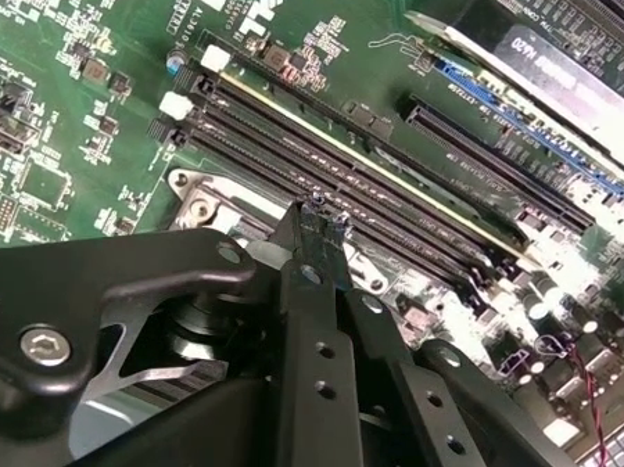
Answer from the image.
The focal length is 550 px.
Operator: I want the depth gap: how far behind pixel (4, 327) is pixel (318, 263)?
Robot: By about 2.6 inches.
Operator: Work out how far pixel (397, 387) is from pixel (318, 263).
Robot: The distance is about 1.8 inches.
Operator: Estimate the camera's range to pixel (397, 387).
Robot: About 3.8 inches from the camera.
